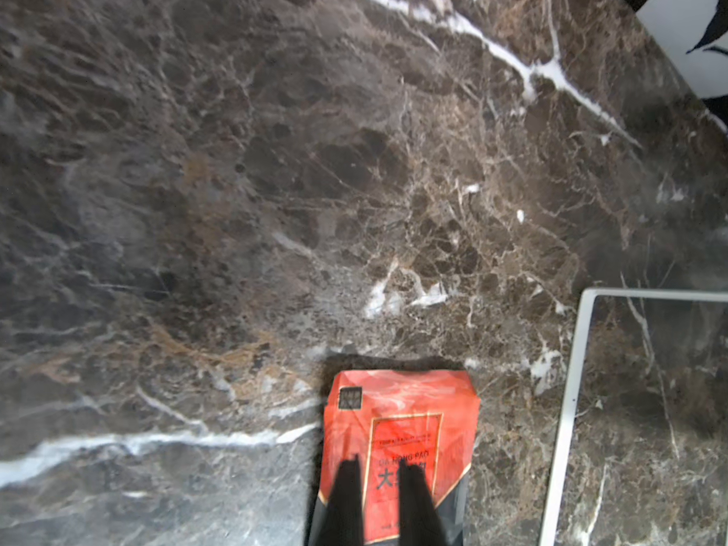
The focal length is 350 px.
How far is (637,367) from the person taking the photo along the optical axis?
23.9 cm

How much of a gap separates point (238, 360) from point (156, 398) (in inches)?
1.04

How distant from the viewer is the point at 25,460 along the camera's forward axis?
0.109 metres

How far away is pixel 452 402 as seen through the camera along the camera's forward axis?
0.533 ft

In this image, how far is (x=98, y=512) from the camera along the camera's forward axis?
11.6cm

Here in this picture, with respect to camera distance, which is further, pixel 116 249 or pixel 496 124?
pixel 496 124

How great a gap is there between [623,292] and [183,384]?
221 mm

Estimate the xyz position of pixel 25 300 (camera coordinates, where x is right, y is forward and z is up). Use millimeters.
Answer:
(-95, 110, -7)

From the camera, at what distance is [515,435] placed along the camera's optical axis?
189mm

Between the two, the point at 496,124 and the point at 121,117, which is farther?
the point at 496,124

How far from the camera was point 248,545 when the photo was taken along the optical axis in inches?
5.22

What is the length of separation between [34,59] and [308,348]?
0.380 ft

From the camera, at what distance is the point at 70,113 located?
0.114 meters

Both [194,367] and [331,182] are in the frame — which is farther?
[331,182]

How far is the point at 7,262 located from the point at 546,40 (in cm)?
25.7

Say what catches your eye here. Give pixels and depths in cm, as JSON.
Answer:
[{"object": "red tea bag", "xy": [403, 405], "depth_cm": 15.3}]

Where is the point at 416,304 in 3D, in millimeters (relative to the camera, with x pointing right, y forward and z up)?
(25, 163, -14)

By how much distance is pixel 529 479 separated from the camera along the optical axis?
7.60 inches
